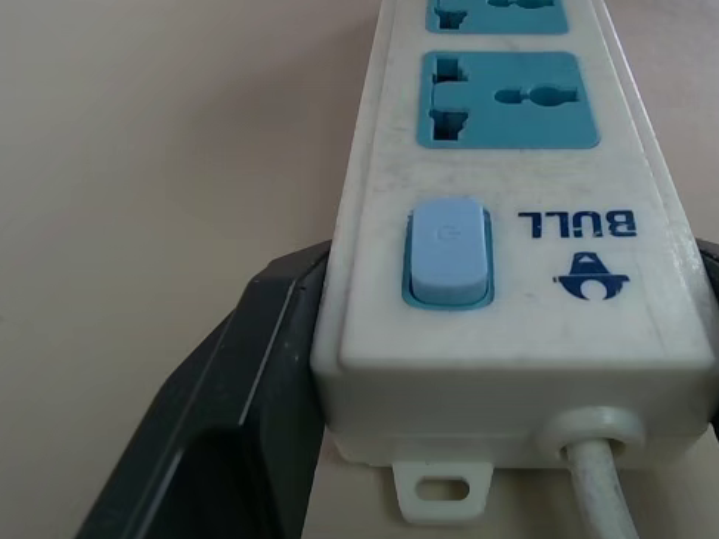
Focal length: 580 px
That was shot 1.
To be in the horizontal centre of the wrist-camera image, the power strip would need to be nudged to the left.
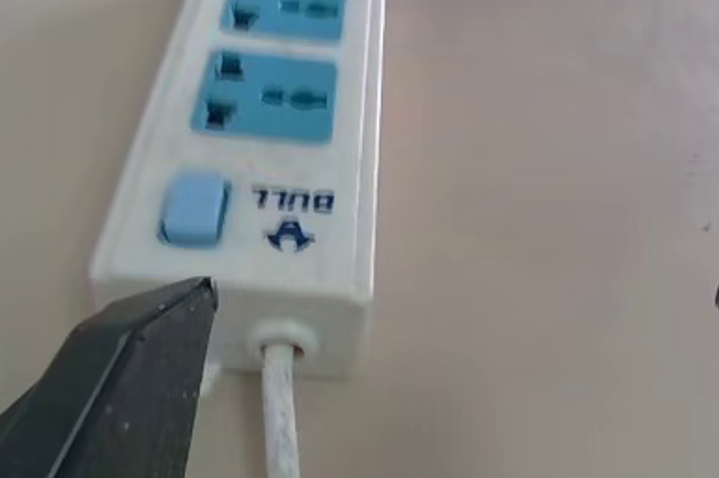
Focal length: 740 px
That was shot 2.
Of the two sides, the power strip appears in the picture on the left.
